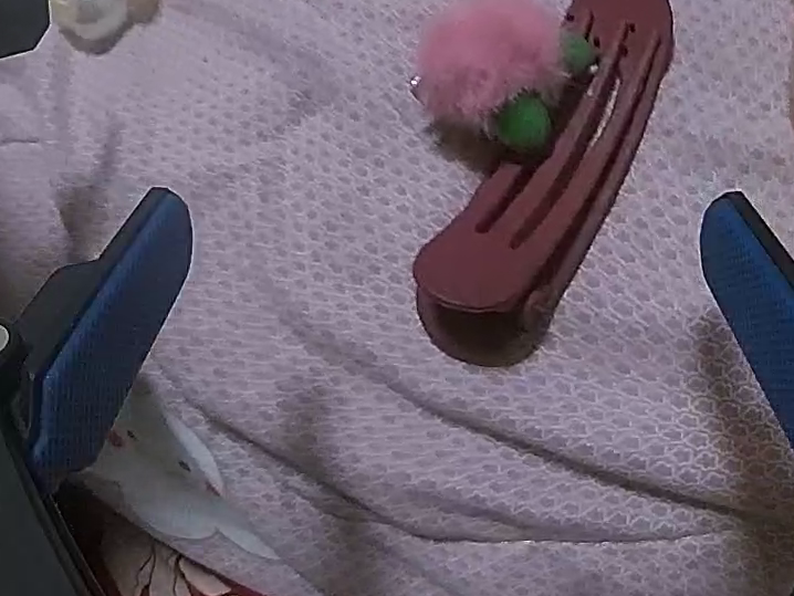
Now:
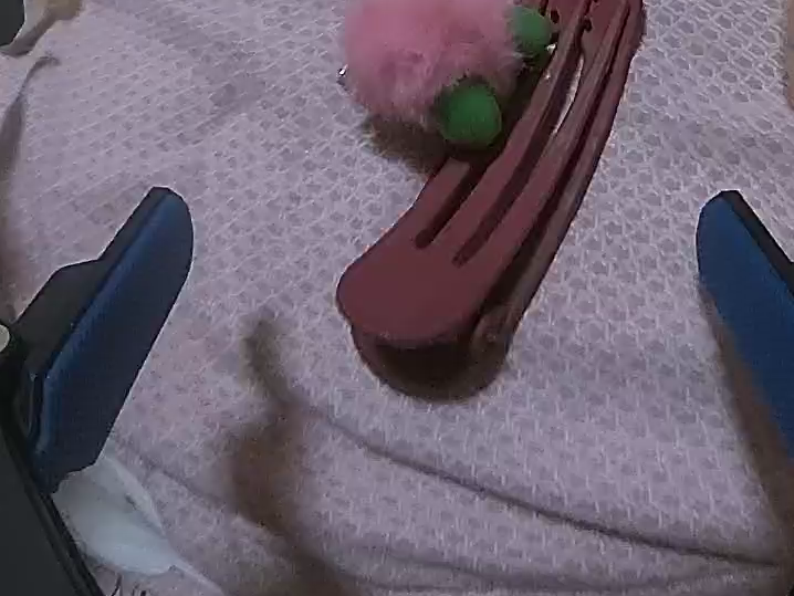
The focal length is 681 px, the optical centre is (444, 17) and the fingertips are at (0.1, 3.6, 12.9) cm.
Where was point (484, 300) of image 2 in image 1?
[534, 278]
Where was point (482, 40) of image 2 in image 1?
[538, 61]
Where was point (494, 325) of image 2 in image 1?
[542, 300]
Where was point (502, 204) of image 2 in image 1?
[549, 198]
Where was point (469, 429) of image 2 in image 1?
[515, 390]
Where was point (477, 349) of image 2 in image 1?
[527, 319]
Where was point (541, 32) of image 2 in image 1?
[585, 55]
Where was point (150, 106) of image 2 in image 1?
[232, 105]
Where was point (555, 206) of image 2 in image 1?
[592, 203]
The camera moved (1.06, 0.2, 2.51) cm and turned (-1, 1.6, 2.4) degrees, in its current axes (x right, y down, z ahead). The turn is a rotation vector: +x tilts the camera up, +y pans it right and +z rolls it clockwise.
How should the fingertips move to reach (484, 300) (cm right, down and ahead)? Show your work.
Same point in image 1: (534, 278)
Lens distortion: too large to triangulate
Estimated depth ≈ 11.4 cm
Right of the camera ≈ 0.7 cm
Down from the camera ≈ 5.1 cm
From the fingertips = (right, down, depth) - fingertips = (0.7, 5.1, 11.4) - (0.1, 3.6, 12.9) = (0.6, 1.5, -1.5) cm
If I closed now, would that point be between the fingertips? yes
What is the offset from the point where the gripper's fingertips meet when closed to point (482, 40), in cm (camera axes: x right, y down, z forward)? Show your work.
Same point in image 1: (538, 61)
Lens distortion: small
With the camera's turn undone = (538, 61) rotated by (1, -1.6, -2.4) degrees = (520, 45)
Disparity in x = 520 - 482 = 38 px
Pixels from centre = 520 - 444 = 76 px
Depth = (focal length · move right - pixels from centre · move ahead) / disparity = (681 · 1.06 - 76 · 2.51) / 38 = (721.86 - 190.76) / 38 = 531.1 / 38 = 14.0 cm
Right of the camera = (x - centre x) · depth / focal length = (482 - 444) · 14.0 / 681 = 0.8 cm
Down from the camera = (y - centre y) · depth / focal length = (40 - 17) · 14.0 / 681 = 0.5 cm
From the fingertips = (right, down, depth) - fingertips = (0.8, 0.5, 14.0) - (0.1, 3.6, 12.9) = (0.7, -3.1, 1.1) cm
If I closed now, would that point be between the fingertips? no
